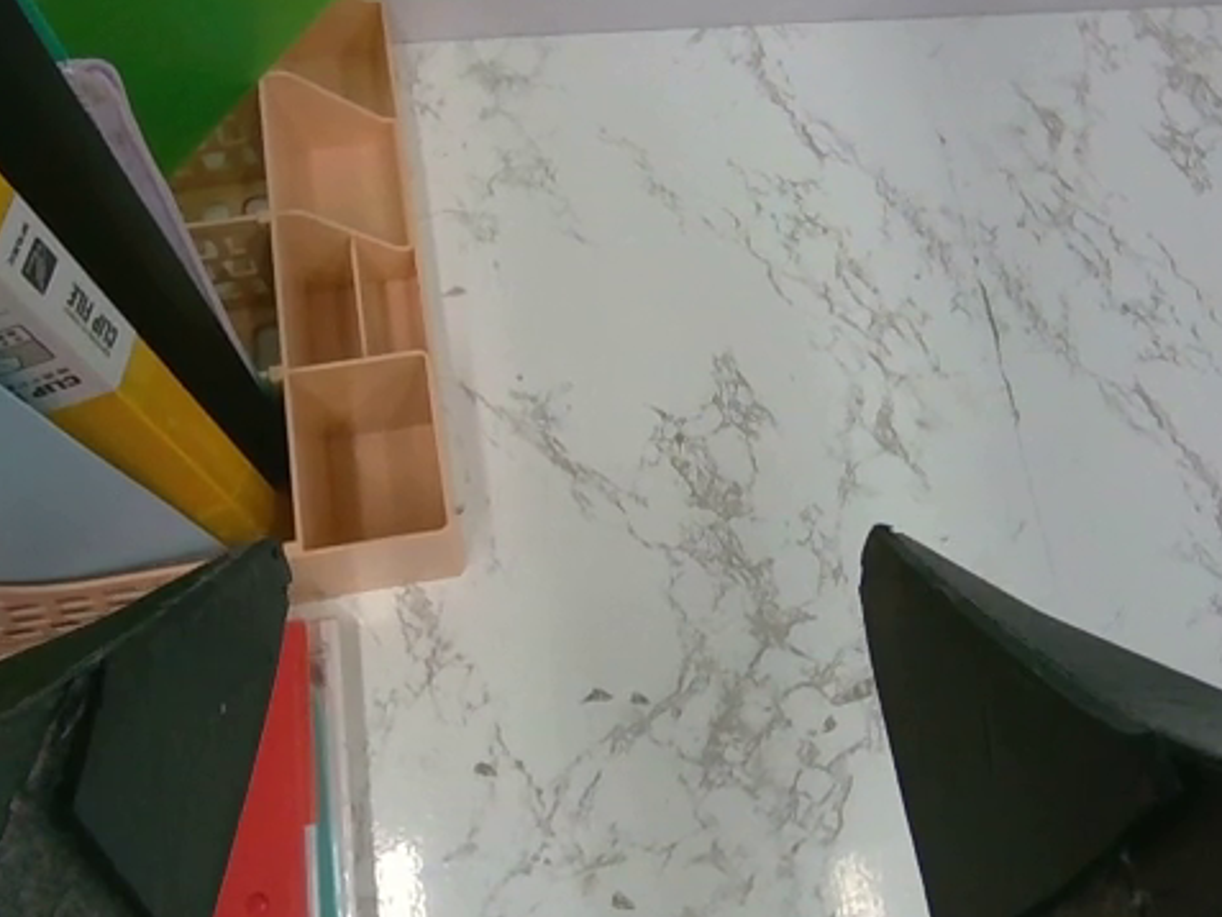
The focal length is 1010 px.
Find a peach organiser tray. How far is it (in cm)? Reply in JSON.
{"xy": [295, 208], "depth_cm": 49.8}
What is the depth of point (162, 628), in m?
0.106
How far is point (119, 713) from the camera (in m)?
0.095
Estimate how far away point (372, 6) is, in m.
0.561
